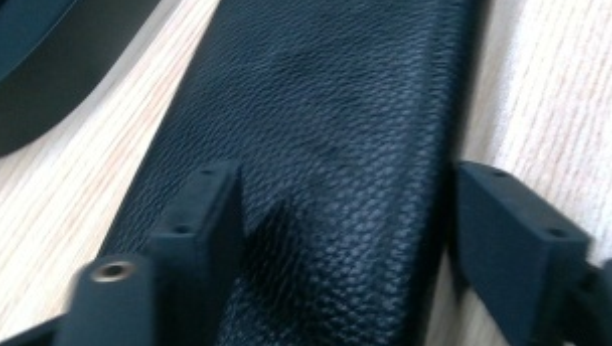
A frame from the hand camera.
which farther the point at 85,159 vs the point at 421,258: The point at 85,159
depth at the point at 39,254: 165 millimetres
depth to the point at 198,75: 142 millimetres
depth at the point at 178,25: 196 millimetres
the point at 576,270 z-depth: 64 millimetres
